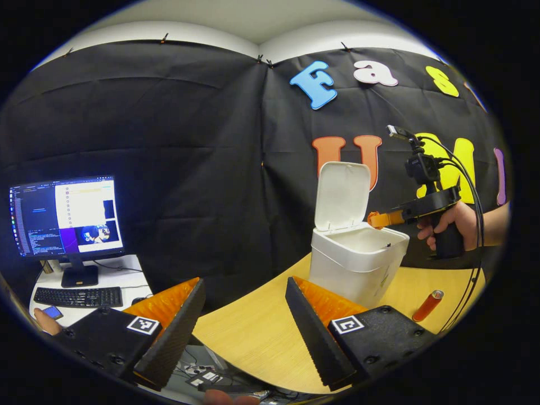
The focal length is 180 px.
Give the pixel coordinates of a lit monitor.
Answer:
(66, 215)

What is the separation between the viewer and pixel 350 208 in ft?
1.574

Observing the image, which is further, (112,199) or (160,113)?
(160,113)

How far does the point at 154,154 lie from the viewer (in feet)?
1.969

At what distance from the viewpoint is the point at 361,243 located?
1.632 ft

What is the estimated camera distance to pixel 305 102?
79.1 centimetres

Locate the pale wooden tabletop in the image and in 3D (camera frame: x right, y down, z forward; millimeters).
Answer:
(251, 337), at (-36, 408, 347)

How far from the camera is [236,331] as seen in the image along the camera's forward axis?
14.44 inches

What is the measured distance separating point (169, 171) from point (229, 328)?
69.5 cm

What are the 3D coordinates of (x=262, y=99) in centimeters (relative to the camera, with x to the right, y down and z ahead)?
(-2.2, -66.7, 87.4)

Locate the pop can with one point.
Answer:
(427, 305)

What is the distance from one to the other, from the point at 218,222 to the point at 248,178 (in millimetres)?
290

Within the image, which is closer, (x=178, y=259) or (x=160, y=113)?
(x=160, y=113)

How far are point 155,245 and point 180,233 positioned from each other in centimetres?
14.1

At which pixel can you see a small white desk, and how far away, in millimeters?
(127, 275), 438 millimeters

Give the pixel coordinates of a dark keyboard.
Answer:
[77, 296]

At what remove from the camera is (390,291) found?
0.443 m

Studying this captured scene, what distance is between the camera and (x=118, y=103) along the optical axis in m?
0.417

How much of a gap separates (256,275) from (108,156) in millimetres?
1058

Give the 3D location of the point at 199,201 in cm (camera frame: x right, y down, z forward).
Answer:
(-31.4, -0.8, 76.4)

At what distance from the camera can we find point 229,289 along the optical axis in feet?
3.062

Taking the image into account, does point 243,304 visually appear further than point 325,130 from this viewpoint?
No
